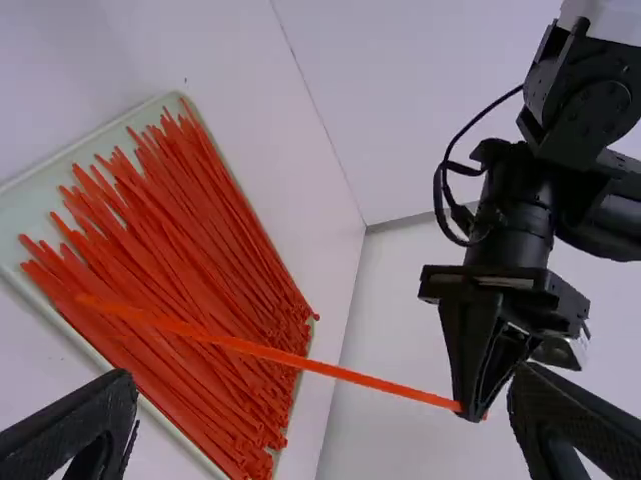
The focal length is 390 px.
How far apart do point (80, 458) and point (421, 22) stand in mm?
773

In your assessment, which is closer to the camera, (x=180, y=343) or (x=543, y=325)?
(x=543, y=325)

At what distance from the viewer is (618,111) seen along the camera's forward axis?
0.229 meters

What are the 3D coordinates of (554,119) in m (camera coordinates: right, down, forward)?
(0.145, -0.078, 0.243)

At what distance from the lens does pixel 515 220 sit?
27.1cm

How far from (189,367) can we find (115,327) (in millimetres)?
82

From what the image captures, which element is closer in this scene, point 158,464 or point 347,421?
point 158,464

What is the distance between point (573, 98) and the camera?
9.06 inches

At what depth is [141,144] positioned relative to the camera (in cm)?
35.3

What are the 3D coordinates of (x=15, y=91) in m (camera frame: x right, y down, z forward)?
(-0.209, -0.105, 0.265)

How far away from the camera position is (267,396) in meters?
0.430

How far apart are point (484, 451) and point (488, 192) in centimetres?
38.5

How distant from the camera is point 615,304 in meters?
0.602

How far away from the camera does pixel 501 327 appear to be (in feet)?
0.824

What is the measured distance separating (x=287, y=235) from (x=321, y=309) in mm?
143

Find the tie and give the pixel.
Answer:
(271, 354)

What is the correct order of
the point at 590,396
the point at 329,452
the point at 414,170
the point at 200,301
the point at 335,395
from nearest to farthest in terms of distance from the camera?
1. the point at 590,396
2. the point at 200,301
3. the point at 329,452
4. the point at 335,395
5. the point at 414,170

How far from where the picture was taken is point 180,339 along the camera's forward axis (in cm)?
34.6
